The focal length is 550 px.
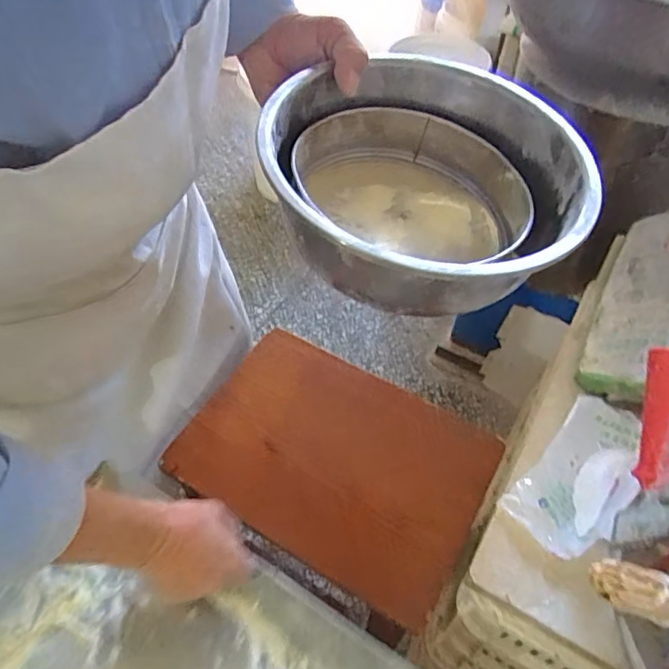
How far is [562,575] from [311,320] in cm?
101.1

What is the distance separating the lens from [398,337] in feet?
4.593

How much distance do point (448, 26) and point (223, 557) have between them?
5.383 ft

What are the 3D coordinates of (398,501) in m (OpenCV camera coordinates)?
(0.077, 0.200, 0.664)

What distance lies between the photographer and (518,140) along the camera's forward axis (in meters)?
0.415

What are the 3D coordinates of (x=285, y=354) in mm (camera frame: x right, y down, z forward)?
(-68, 28, 769)

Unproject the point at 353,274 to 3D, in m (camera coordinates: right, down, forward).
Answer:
(0.012, -0.037, 0.340)

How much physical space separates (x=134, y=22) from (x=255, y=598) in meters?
0.477

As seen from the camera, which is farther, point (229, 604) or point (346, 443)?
point (346, 443)

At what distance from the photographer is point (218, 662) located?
49.7cm

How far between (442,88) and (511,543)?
402 mm

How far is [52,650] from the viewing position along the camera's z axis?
500mm

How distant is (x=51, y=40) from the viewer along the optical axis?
188mm

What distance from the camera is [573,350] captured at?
25.35 inches

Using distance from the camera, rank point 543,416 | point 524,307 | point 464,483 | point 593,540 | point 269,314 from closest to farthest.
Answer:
point 593,540 → point 543,416 → point 464,483 → point 524,307 → point 269,314

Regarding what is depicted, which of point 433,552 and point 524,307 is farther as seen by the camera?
point 524,307

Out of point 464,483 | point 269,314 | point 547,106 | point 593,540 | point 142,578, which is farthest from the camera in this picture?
point 269,314

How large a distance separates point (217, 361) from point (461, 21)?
135.0cm

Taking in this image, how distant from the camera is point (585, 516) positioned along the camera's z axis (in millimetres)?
512

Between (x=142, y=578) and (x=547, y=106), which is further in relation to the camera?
(x=142, y=578)

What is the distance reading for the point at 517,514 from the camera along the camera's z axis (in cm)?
52.0

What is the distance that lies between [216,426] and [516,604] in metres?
0.409

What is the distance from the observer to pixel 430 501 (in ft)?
2.179
